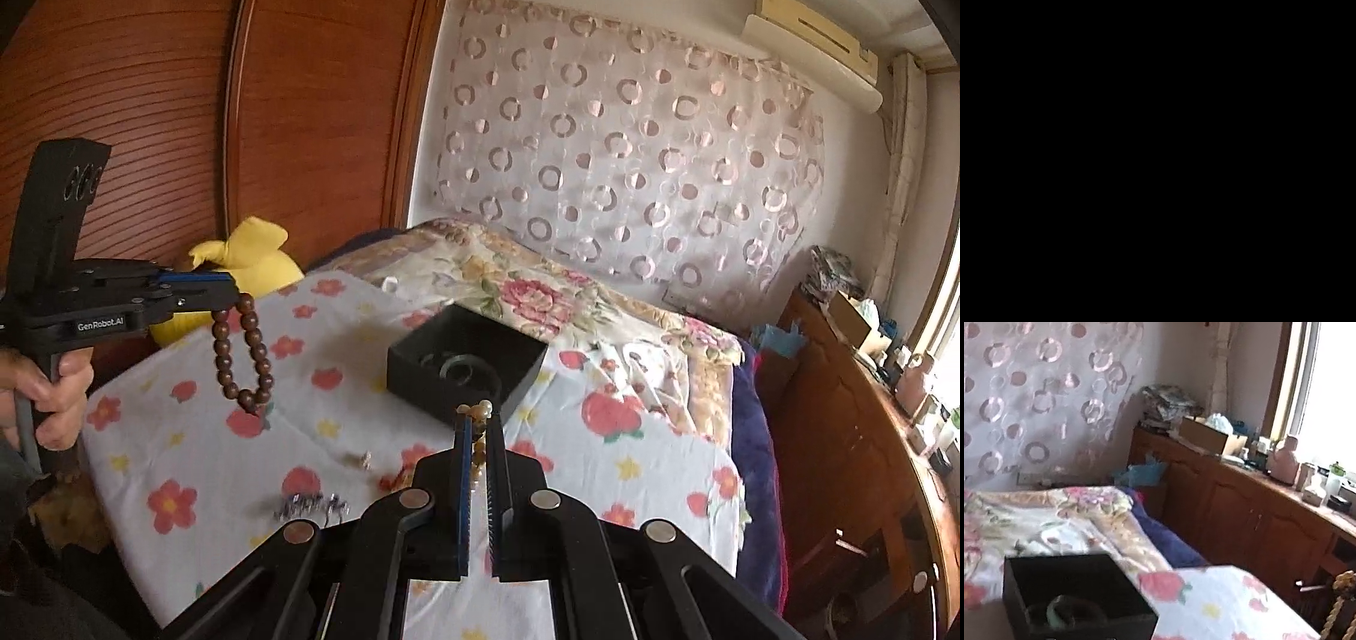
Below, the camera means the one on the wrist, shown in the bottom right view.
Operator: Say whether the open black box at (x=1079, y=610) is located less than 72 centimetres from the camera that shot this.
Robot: Yes
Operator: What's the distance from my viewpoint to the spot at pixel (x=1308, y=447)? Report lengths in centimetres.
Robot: 206.8 centimetres
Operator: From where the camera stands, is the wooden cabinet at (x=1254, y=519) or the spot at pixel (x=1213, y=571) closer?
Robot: The spot at pixel (x=1213, y=571)
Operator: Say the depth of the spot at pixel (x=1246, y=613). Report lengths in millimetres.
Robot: 489 millimetres
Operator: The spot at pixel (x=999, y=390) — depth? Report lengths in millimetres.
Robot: 1897 millimetres
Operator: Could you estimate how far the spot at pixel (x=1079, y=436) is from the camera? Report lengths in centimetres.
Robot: 224.9 centimetres
